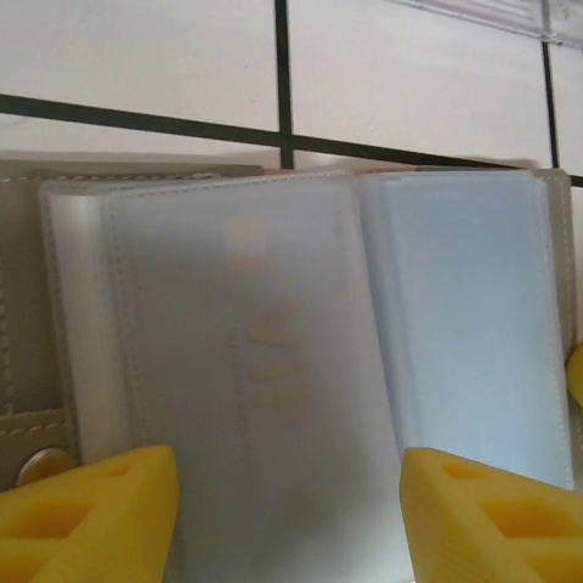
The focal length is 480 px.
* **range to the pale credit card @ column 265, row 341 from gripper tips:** 2.6 cm
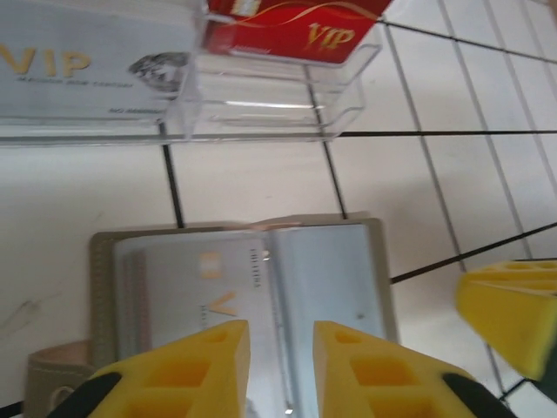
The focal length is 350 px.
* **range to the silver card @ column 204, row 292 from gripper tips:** 6.3 cm
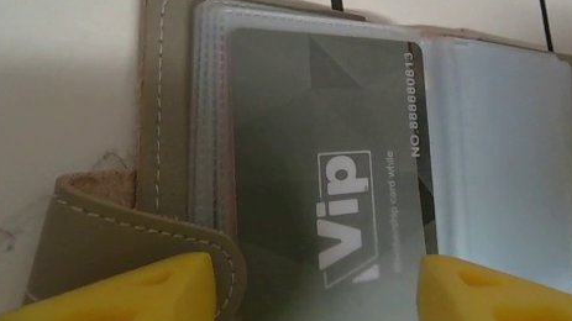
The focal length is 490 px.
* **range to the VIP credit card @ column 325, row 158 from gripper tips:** 2.8 cm
